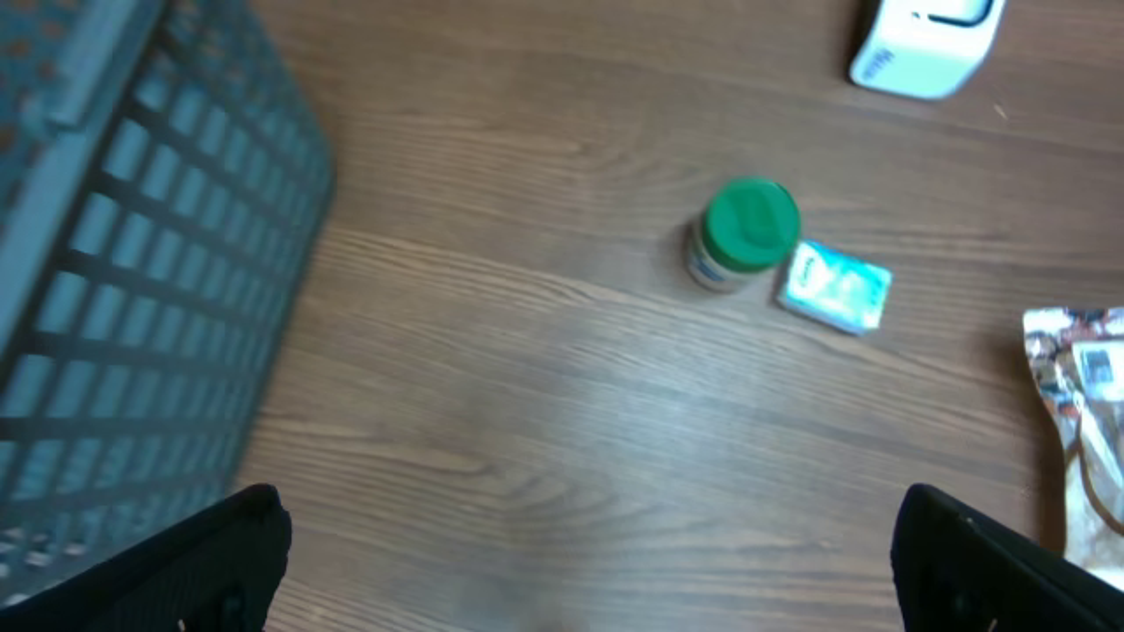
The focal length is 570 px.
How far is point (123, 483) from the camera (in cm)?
30.5
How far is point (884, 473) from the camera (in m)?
0.442
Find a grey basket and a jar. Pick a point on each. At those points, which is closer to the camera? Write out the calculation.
Grey basket: at (165, 167), depth ≈ 27.6 cm
Jar: at (743, 237), depth ≈ 39.3 cm
Depths: 27.6 < 39.3
Answer: grey basket
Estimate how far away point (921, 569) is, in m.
0.078
